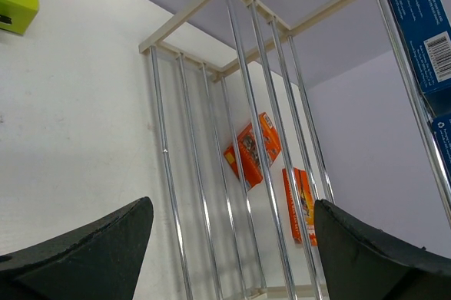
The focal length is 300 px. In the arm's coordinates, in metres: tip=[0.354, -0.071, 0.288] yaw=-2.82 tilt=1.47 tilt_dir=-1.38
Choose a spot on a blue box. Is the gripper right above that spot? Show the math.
Blue box: pixel (432, 50)
Where the gripper would land: (33, 269)
Offset right in the image ≈ 0.123 m
Offset up in the image ≈ 0.150 m
Image right, in the arm's axes = (cos(yaw), sin(yaw)) = (cos(-2.82), sin(-2.82)) = (-0.949, -0.316)
Image up, in the arm's axes = (-sin(yaw), cos(yaw)) = (0.316, -0.949)
Move = offset right × image right + offset up × image up = 0.123 × (-0.949, -0.316) + 0.150 × (0.316, -0.949) = (-0.069, -0.181) m
Target = tip + move = (0.354, -0.071) + (-0.069, -0.181) = (0.285, -0.252) m
Distance to move = √((-0.069)² + (-0.181)²) = 0.194 m
Lined up (within 0.02 m)? 0.194 ≥ 0.02, so no
